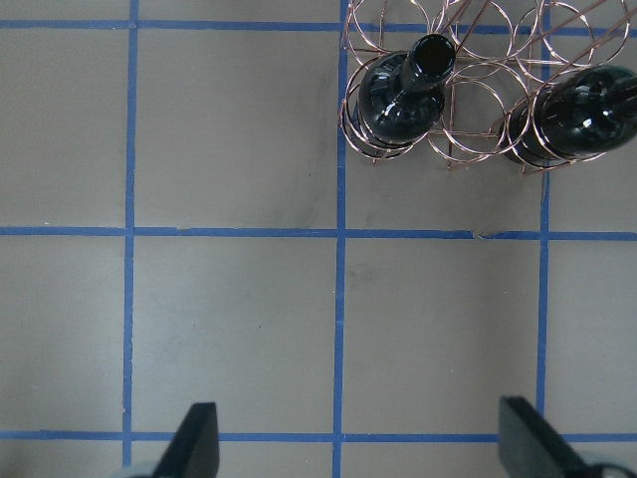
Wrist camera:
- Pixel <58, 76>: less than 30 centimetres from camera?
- no
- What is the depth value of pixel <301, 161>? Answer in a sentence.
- Pixel <301, 161> sits about 53.3 centimetres away.
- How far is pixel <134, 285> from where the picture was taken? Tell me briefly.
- Roughly 53.2 centimetres.
